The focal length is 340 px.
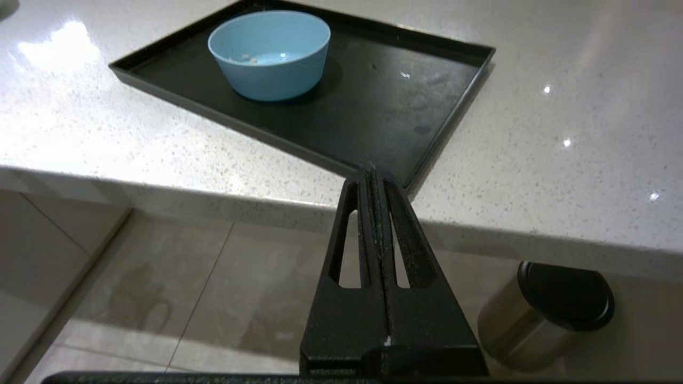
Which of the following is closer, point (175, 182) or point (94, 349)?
point (175, 182)

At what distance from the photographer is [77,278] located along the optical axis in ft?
3.442

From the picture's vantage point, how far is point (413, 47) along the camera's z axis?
408 millimetres

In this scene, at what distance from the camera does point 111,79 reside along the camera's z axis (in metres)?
0.372

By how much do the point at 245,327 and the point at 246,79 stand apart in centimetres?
89.7

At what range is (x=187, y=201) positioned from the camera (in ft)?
0.897

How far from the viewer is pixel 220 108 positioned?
0.333 m

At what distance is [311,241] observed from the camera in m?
1.224

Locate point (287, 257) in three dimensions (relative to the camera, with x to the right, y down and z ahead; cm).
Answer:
(-19.0, 21.9, 119.3)

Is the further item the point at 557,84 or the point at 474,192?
the point at 557,84

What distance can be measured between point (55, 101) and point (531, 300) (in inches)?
34.87

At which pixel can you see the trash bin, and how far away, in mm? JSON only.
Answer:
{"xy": [544, 314], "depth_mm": 734}

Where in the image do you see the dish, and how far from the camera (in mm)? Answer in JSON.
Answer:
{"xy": [269, 53], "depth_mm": 394}

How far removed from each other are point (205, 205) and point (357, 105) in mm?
168

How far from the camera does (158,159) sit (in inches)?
11.32

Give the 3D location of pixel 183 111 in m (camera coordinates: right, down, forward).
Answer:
(-0.155, -0.081, 0.332)

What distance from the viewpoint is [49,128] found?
1.036ft

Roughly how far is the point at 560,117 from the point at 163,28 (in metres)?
0.493
